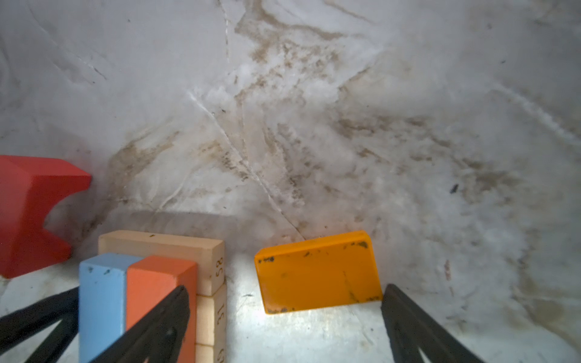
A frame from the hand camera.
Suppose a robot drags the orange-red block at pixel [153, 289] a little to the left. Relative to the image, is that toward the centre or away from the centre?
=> away from the centre
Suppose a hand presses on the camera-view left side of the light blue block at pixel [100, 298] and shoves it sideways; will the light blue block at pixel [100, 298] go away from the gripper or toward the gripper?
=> toward the gripper
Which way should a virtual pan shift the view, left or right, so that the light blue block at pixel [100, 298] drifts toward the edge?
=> right
